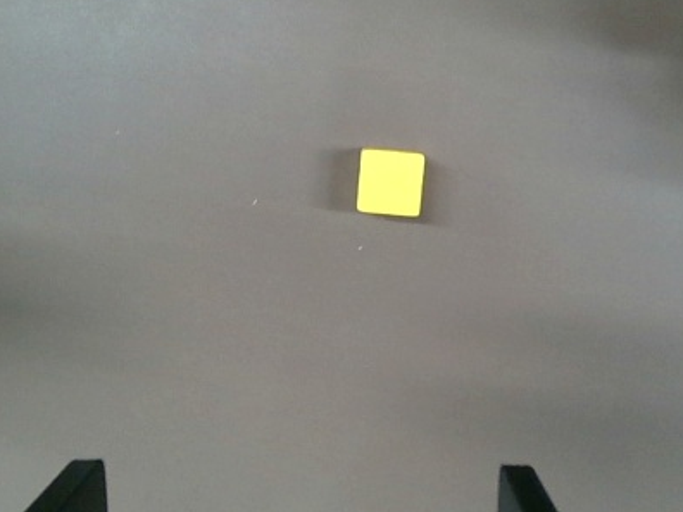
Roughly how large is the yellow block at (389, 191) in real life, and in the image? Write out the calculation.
Actual span ≈ 5.2 cm
Edges: (388, 216), (393, 151)
Span in pixels = √((393 − 388)² + (216 − 151)²) = 65 px
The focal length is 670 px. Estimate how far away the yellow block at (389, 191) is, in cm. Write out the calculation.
Distance from the camera = focal length × actual span / span in pixels = 670 × 5.2 / 65 = 53.6 cm
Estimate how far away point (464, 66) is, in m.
0.556
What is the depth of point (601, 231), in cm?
57.6
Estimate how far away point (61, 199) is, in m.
0.584
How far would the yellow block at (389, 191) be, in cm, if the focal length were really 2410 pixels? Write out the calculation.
Distance from the camera = focal length × actual span / span in pixels = 2410 × 5.2 / 65 = 192.8 cm
